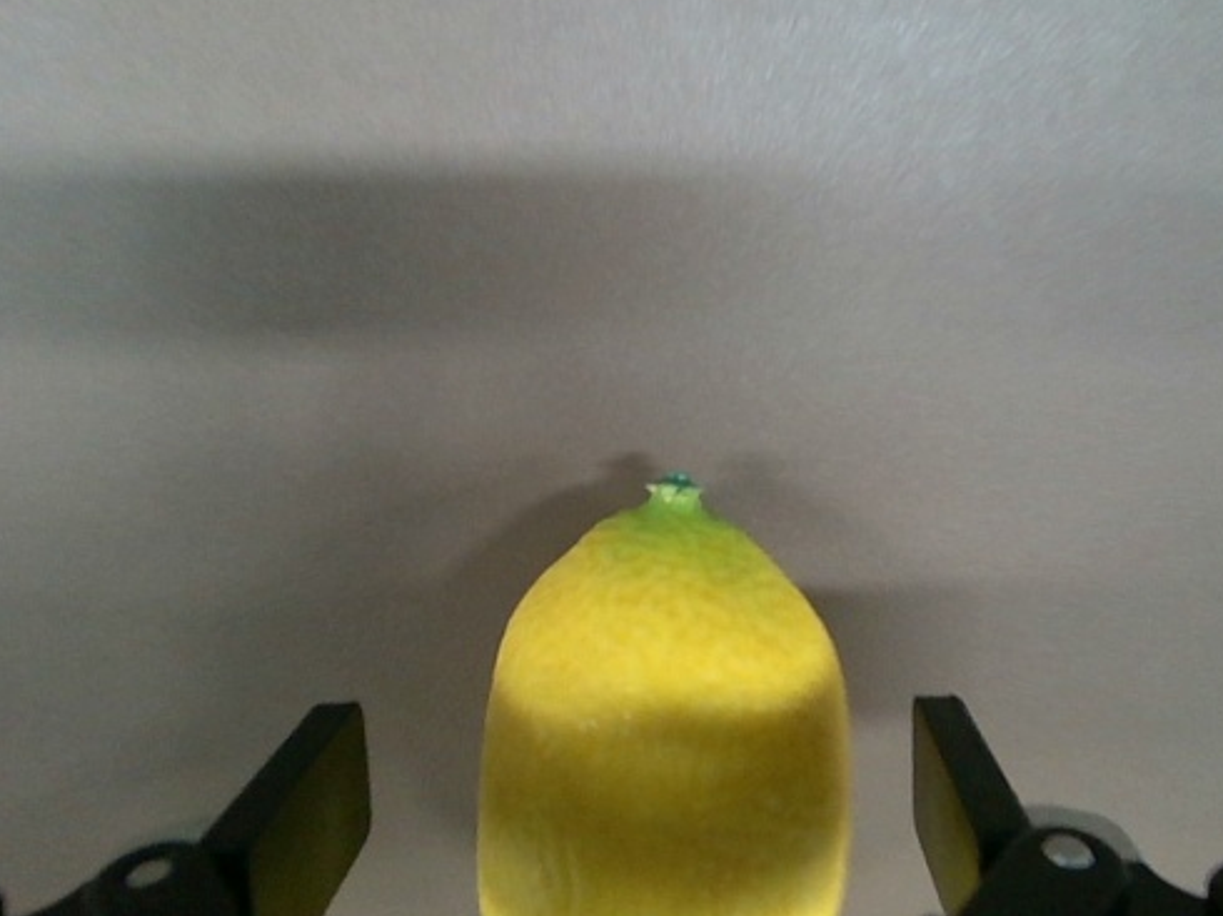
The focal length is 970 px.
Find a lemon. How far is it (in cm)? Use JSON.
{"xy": [662, 814], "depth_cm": 12.4}
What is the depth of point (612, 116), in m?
0.16
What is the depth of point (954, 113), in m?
0.16
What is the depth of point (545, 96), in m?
0.16
